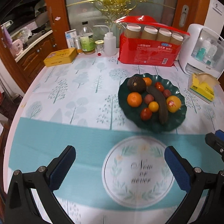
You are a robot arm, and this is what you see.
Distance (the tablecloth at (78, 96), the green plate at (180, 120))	35.2 centimetres
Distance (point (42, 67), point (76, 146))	155.0 centimetres
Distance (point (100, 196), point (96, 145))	14.3 centimetres
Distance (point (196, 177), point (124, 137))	24.1 centimetres
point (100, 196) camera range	20.5 centimetres
